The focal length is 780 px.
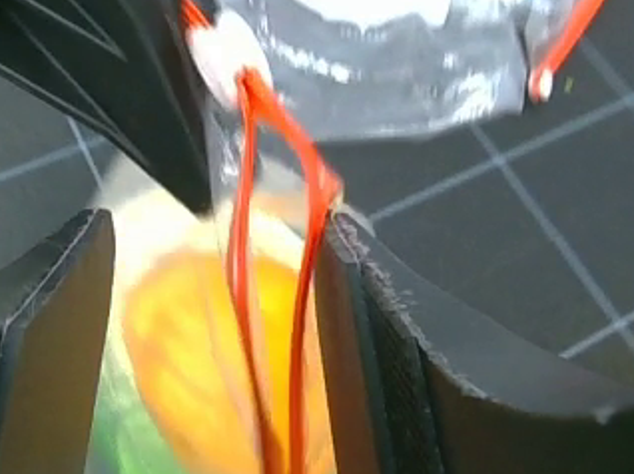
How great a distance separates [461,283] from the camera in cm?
43.2

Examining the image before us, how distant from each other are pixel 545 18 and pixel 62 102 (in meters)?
0.39

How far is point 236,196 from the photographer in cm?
16.5

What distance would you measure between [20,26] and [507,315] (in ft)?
1.06

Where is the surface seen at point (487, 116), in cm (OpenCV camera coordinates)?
(10.1, -7.3, 47.8)

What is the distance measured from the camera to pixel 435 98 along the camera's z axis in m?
0.44

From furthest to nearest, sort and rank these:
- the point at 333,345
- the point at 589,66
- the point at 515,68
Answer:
the point at 589,66 → the point at 515,68 → the point at 333,345

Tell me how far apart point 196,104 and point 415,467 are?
9.6cm

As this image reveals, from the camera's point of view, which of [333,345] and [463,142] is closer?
[333,345]

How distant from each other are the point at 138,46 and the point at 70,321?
0.06 metres

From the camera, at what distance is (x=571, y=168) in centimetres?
47.6

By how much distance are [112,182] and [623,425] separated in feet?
1.27

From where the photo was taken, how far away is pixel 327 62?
456 mm

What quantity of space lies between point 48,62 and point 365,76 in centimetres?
30.6

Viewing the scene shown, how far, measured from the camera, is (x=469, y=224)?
447mm

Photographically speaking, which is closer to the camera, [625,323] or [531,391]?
[531,391]

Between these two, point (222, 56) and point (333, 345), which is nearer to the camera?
point (333, 345)

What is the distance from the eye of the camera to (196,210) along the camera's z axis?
0.553 ft

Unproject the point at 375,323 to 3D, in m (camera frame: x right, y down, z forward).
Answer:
(0.007, 0.010, 0.098)

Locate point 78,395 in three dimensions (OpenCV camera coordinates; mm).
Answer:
(-35, 23, 116)

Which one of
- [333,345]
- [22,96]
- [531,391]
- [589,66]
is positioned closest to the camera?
[531,391]

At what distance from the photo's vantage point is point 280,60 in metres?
0.45

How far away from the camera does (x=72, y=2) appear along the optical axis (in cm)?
15.1
